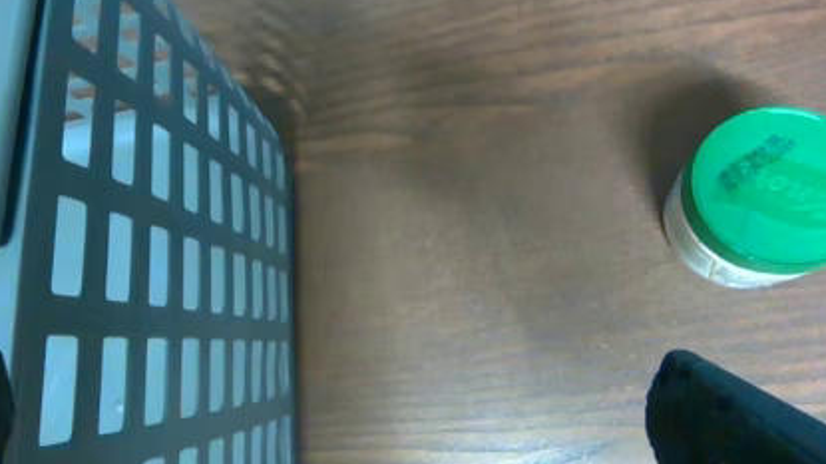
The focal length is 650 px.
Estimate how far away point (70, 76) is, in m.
0.19
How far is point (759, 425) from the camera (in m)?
0.07
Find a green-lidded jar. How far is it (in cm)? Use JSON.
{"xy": [775, 202], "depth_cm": 24.9}
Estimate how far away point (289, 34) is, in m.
0.45
